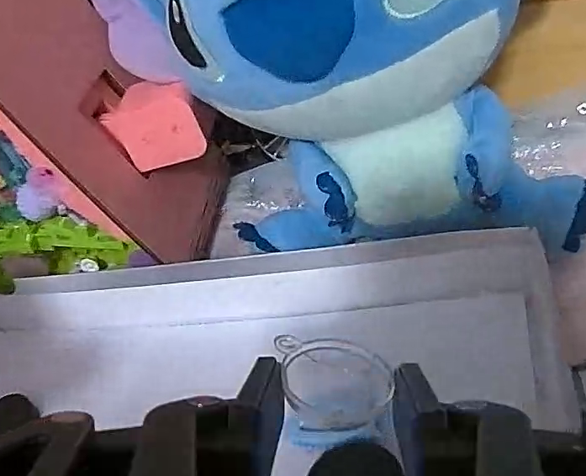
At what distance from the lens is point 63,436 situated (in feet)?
0.279

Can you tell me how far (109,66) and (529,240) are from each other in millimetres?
216

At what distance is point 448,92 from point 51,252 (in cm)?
20.4

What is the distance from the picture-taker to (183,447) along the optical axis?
0.082 meters

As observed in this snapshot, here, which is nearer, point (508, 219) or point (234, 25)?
point (234, 25)

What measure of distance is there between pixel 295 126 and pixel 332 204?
1.48 inches

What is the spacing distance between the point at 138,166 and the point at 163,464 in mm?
229

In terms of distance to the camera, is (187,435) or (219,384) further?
(219,384)

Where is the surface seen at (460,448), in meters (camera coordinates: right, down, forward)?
(0.026, 0.033, 0.091)

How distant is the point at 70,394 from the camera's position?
264 mm

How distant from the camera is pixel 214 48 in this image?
219 millimetres

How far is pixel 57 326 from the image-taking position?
300 mm

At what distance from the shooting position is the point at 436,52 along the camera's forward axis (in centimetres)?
20.6

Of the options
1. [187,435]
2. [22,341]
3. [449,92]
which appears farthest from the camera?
[22,341]

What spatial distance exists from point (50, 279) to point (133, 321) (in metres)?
0.048

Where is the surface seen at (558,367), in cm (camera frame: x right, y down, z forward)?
(8.0, 4.0, 17.6)

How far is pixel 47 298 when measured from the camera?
29.4 cm

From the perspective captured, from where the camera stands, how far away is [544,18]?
0.290 metres

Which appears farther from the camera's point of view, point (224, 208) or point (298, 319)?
point (224, 208)

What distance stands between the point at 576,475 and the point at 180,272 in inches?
8.10

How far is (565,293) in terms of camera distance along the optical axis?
23.5cm

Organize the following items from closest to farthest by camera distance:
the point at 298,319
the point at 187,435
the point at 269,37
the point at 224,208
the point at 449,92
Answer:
the point at 187,435, the point at 269,37, the point at 449,92, the point at 298,319, the point at 224,208

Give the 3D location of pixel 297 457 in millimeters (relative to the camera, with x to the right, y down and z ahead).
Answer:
(1, 77, 210)
